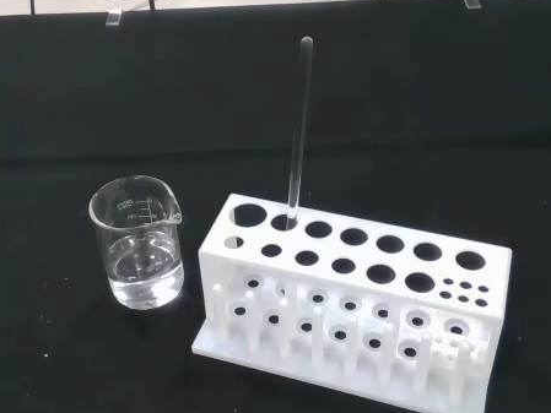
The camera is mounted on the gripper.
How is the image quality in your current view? Slightly soft, with the white areas very bright
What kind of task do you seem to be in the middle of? Handling laboratory glassware
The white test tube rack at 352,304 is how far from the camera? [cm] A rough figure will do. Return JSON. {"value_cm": 55}
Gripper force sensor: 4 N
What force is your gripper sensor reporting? 4 N
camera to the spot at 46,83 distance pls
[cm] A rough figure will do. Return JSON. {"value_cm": 91}
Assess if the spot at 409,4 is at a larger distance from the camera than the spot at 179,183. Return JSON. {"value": true}
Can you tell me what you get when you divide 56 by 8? Dividing 56 by 8 gives 7.
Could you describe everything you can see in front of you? A white plastic rack with rows of round holes and upright pegs stands on a black surface, with a thin clear glass rod standing in one of its holes. To the left is a clear glass beaker with some colourless liquid in it. A black covering fills most of the background, with small clips along its top edge.
